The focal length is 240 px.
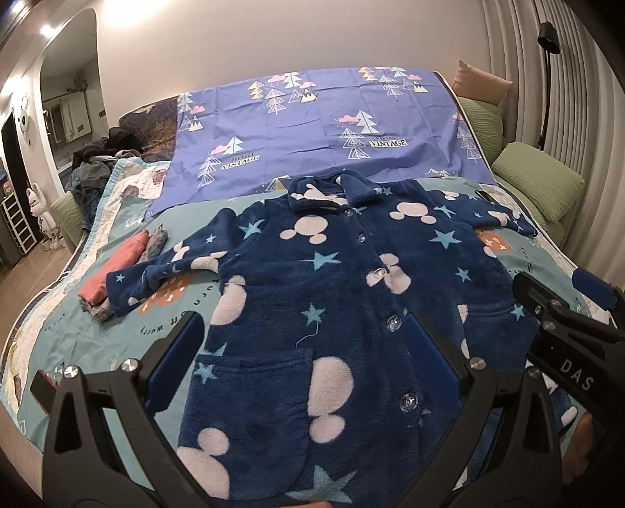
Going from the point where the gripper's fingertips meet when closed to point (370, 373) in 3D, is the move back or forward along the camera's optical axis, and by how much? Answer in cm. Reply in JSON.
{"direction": "forward", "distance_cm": 5.7}

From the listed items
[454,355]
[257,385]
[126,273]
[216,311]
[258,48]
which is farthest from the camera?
[258,48]

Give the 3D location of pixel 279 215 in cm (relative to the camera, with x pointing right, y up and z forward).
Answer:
(-4.3, 5.8, 44.9)

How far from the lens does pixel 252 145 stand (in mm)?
942

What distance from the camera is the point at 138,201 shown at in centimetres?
84.8

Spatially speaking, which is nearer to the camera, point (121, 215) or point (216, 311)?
point (216, 311)

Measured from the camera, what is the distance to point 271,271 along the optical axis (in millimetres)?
317

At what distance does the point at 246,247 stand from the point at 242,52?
126.4cm

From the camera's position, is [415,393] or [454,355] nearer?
[454,355]

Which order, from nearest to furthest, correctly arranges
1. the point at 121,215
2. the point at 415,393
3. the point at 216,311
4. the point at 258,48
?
the point at 415,393 < the point at 216,311 < the point at 121,215 < the point at 258,48

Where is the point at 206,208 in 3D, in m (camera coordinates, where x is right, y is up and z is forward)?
(-0.263, 0.106, 0.619)

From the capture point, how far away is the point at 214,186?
2.690ft

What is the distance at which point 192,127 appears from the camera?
40.99 inches

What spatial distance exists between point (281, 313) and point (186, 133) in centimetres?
117.5

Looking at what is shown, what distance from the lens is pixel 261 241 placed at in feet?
1.28

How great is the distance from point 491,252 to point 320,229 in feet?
0.95

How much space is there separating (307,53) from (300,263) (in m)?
1.27

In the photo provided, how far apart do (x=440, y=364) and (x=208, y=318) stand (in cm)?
28.9

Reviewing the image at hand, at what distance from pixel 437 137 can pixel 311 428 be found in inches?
44.32

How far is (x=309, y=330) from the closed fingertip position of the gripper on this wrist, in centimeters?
12.2

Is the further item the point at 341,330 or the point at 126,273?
the point at 126,273

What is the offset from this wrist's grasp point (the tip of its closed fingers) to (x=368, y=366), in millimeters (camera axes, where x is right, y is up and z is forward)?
(61, -75, 63)

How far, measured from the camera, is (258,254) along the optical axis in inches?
14.12

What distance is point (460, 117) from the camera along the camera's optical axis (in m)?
0.89

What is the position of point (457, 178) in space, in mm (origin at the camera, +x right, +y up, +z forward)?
(516, 225, 654)

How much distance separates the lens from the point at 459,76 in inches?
34.32

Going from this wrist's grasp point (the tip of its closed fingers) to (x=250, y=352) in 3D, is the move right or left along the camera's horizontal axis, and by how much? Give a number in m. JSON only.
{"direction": "left", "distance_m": 0.052}
